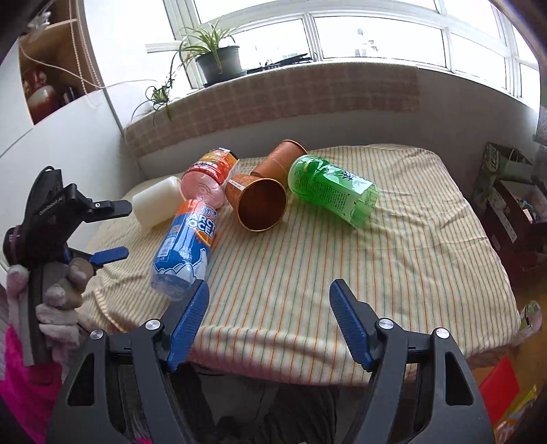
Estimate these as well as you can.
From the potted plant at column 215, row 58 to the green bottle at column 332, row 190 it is 56cm.
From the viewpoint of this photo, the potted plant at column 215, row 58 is 46cm away.
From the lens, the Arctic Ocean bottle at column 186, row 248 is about 22cm away.
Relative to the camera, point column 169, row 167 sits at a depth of 66cm.
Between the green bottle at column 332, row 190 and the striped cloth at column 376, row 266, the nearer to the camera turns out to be the striped cloth.
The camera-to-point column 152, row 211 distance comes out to 34cm.
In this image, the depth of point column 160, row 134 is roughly 58cm.
